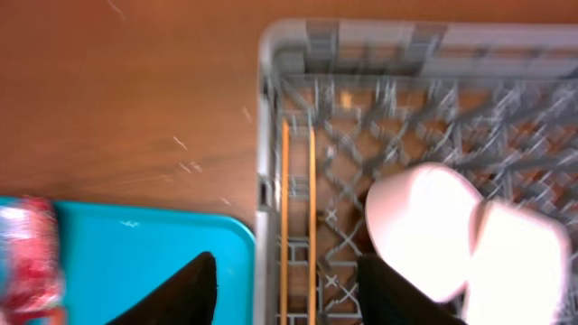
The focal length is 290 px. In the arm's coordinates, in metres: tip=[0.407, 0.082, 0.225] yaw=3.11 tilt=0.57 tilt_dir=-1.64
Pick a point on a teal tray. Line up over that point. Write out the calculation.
Teal tray: pixel (129, 244)
Where the gripper would land: (281, 223)
Gap right in the image ≈ -0.169 m
Gap up in the image ≈ -0.026 m
Image right, in the arm's axes = (cos(yaw), sin(yaw)) = (cos(3.11), sin(3.11)) = (-1.000, 0.032)
Image up, in the arm's axes = (-sin(yaw), cos(yaw)) = (-0.032, -1.000)
Move = gap right · image right + gap up · image up = -0.169 · (-1.000, 0.032) + (-0.026) · (-0.032, -1.000) = (0.170, 0.021) m
Target = tip + move = (0.407, 0.082) + (0.170, 0.021) = (0.577, 0.103) m
Length of the move = √(0.170² + 0.021²) = 0.171 m
Lined up already (within 0.02 m)? 0.171 ≥ 0.02, so no
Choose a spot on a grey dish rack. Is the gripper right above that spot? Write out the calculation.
Grey dish rack: pixel (412, 93)
Where the gripper would land: (281, 223)
Gap right in the image ≈ 0.148 m
Gap up in the image ≈ 0.148 m
Image right, in the arm's axes = (cos(yaw), sin(yaw)) = (cos(3.11), sin(3.11)) = (-1.000, 0.032)
Image up, in the arm's axes = (-sin(yaw), cos(yaw)) = (-0.032, -1.000)
Move = gap right · image right + gap up · image up = 0.148 · (-1.000, 0.032) + 0.148 · (-0.032, -1.000) = (-0.153, -0.143) m
Target = tip + move = (0.407, 0.082) + (-0.153, -0.143) = (0.254, -0.061) m
Length of the move = √((-0.153)² + (-0.143)²) = 0.209 m
Lined up (within 0.02 m)? 0.209 ≥ 0.02, so no
